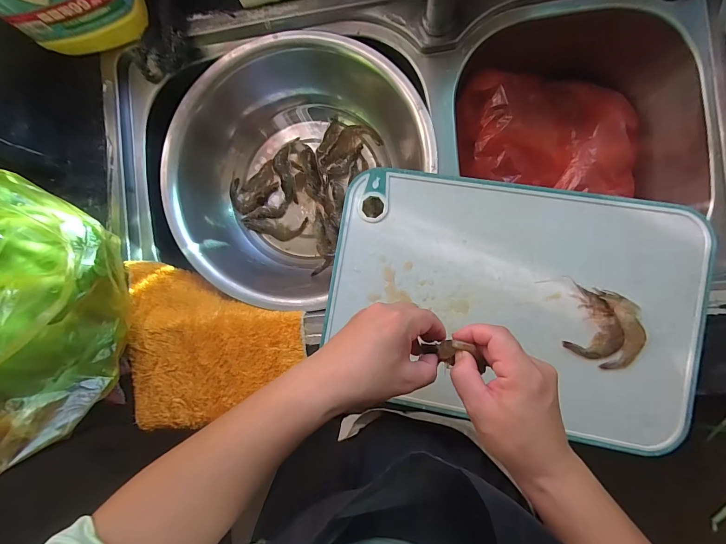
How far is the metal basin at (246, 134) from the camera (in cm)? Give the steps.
Endpoints: (376, 51), (196, 271)
Real span ≈ 40.8 cm
Span in pixels = √((376 − 196)² + (271 − 51)²) = 284 px
Focal length ≈ 350 px
Distance = focal length × real span ÷ span in pixels = 350 × 40.8 ÷ 284 = 50.3 cm
